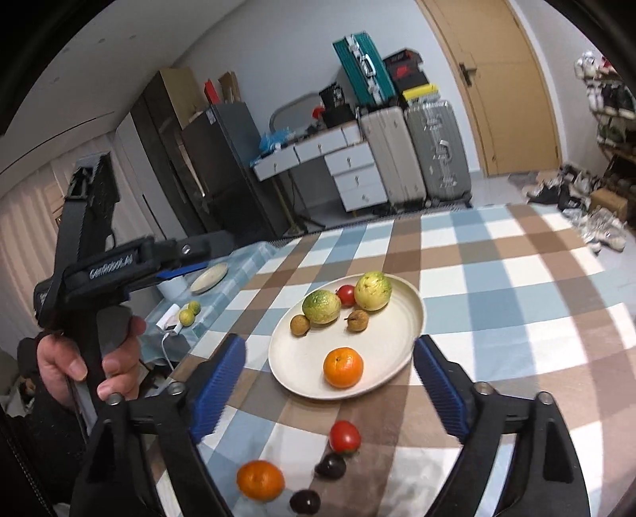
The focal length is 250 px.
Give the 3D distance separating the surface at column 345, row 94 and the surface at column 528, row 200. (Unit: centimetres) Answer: about 154.1 centimetres
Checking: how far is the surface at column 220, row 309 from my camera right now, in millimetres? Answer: about 786 millimetres
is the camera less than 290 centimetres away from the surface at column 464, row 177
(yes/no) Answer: yes
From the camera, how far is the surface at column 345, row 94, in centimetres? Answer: about 147.7 centimetres
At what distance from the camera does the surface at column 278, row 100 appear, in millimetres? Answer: about 1853 millimetres
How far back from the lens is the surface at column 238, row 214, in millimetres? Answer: about 2190 millimetres
